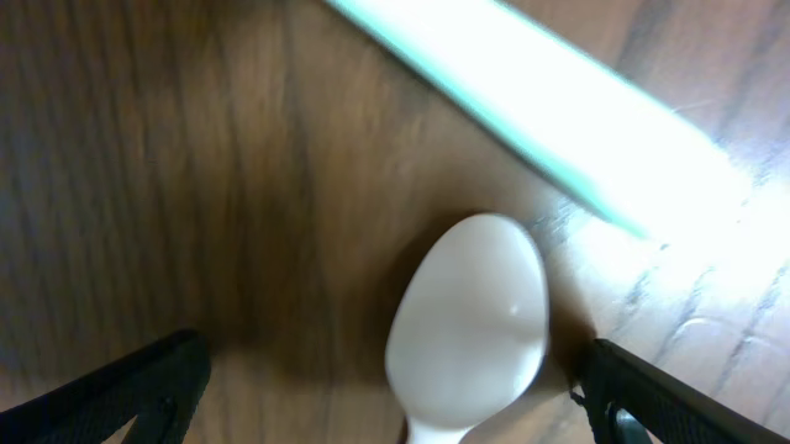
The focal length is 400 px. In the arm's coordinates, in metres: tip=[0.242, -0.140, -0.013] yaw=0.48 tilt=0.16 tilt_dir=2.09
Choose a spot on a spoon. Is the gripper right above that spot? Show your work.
Spoon: pixel (467, 339)
Spot straight below the gripper: (390, 365)
Offset right in the picture ≈ 0.018 m
Offset up in the picture ≈ 0.009 m
Picture right, in the arm's axes = (cos(yaw), sin(yaw)) = (cos(0.48), sin(0.48)) = (0.887, 0.462)
Picture up, in the arm's axes = (-sin(yaw), cos(yaw)) = (-0.462, 0.887)
Move = offset right · picture right + offset up · picture up = 0.018 · (0.887, 0.462) + 0.009 · (-0.462, 0.887) = (0.012, 0.016) m
New position = tip + move = (0.242, -0.140) + (0.012, 0.016) = (0.254, -0.124) m
Distance to move = √(0.012² + 0.016²) = 0.02000 m
Lined up (within 0.02 m)? 0.02000 ≥ 0.02, so no
